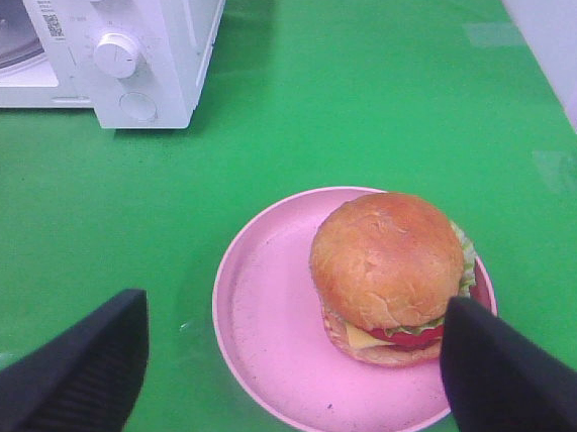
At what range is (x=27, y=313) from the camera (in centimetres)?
41.5

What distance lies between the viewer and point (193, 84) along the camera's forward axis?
535 millimetres

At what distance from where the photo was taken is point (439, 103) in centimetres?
56.2

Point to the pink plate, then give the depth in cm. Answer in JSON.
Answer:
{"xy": [271, 336], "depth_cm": 38.3}

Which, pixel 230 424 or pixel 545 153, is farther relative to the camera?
pixel 545 153

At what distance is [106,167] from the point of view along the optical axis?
20.51 inches

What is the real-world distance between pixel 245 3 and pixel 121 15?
0.338m

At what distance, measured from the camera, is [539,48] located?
614 mm

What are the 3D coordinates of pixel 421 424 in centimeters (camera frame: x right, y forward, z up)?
(8.1, 31.1, -12.6)

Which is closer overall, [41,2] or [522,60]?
[41,2]

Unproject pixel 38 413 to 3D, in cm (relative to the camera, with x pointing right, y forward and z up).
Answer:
(-3.2, 6.7, -2.5)

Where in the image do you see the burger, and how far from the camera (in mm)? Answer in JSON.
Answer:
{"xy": [388, 275], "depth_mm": 307}

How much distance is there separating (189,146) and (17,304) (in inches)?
8.52

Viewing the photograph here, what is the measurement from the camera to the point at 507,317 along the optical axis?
1.278 ft

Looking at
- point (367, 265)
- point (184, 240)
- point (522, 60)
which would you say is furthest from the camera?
point (522, 60)

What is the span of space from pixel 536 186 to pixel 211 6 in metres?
0.424

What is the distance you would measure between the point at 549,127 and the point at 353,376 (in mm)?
349

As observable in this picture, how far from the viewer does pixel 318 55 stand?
2.088 ft

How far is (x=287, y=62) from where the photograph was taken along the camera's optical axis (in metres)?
0.630
